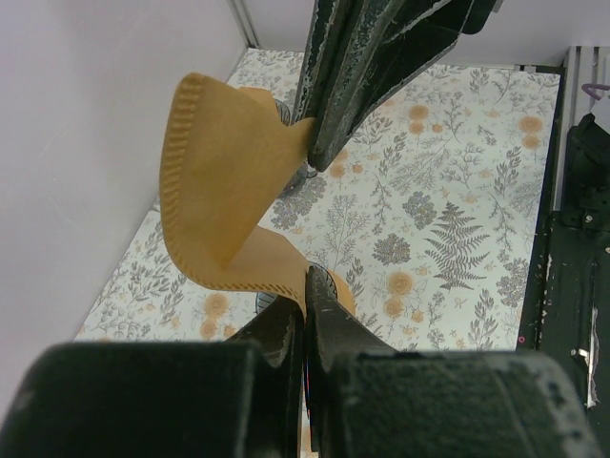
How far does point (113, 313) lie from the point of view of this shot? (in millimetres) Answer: Estimated at 684 millimetres.
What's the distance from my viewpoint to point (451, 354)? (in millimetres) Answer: Depth: 33 millimetres.
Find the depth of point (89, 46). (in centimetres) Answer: Estimated at 59.2 centimetres.
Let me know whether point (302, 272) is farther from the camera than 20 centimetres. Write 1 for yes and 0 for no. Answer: 0
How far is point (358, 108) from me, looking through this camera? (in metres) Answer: It's roughly 0.116 metres from the lens.
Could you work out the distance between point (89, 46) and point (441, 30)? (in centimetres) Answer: roughly 64.9 centimetres
